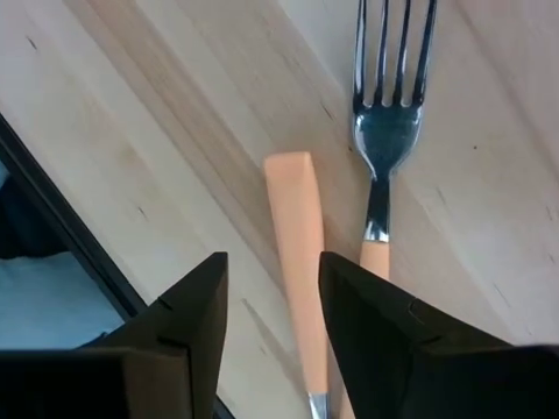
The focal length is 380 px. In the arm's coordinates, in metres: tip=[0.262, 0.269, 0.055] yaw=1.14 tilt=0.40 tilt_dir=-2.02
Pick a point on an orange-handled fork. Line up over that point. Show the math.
Orange-handled fork: at (377, 175)
Where the gripper would land: (321, 218)
Offset right in the image: about 0.018 m
Offset up in the image: about 0.017 m
Image right, in the arm's axes = (cos(yaw), sin(yaw)) = (cos(1.14), sin(1.14)) = (0.418, 0.909)
Image up, in the arm's axes = (-sin(yaw), cos(yaw)) = (-0.909, 0.418)
Move = offset right * image right + offset up * image up = 0.018 * (0.418, 0.909) + 0.017 * (-0.909, 0.418) = (-0.008, 0.023) m
Target = tip + move = (0.262, 0.269) + (-0.008, 0.023) = (0.254, 0.292) m
Distance to move = sqrt((-0.008)^2 + 0.023^2) = 0.024 m
Lined up before the move (within 0.02 m)? 0.024 >= 0.02, so no
